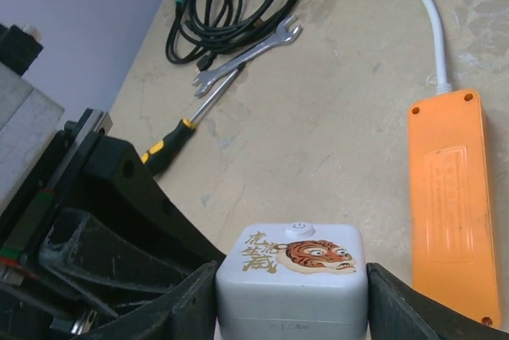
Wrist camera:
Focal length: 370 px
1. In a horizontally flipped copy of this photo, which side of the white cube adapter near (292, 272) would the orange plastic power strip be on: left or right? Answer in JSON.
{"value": "left"}
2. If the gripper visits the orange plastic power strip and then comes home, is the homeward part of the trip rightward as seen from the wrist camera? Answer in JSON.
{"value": "no"}
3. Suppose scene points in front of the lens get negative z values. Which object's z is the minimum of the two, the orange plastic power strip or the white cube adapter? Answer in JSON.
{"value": "the orange plastic power strip"}
